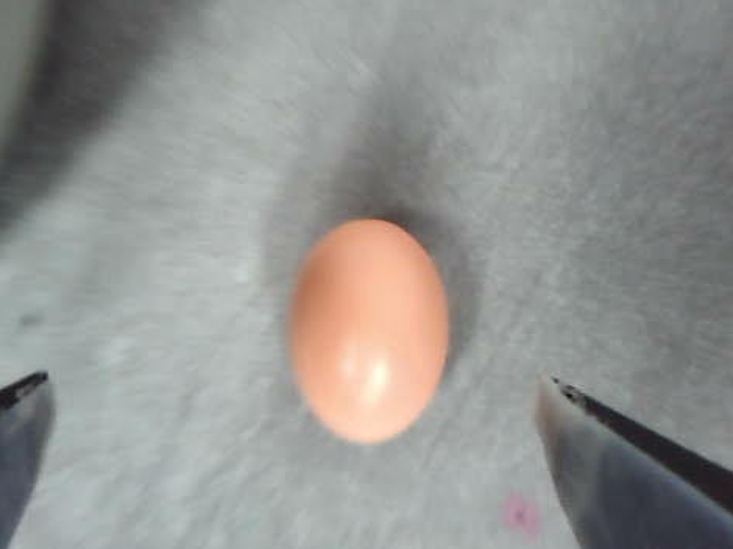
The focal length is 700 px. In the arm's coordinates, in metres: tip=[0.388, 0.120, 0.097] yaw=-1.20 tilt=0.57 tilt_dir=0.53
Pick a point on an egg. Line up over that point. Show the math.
Egg: pixel (368, 328)
Where the gripper would land: (326, 392)
Gap right in the image ≈ 0.012 m
Gap up in the image ≈ 0.016 m
Image right, in the arm's axes = (cos(yaw), sin(yaw)) = (cos(-1.20), sin(-1.20)) = (0.362, -0.932)
Image up, in the arm's axes = (-sin(yaw), cos(yaw)) = (0.932, 0.362)
Move = gap right * image right + gap up * image up = 0.012 * (0.362, -0.932) + 0.016 * (0.932, 0.362) = (0.019, -0.005) m
Goal = tip + move = (0.388, 0.120) + (0.019, -0.005) = (0.407, 0.115) m
Length of the move = sqrt(0.019^2 + (-0.005)^2) = 0.01965 m
Lined up before the move (within 0.02 m)? 0.01965 < 0.02, so yes
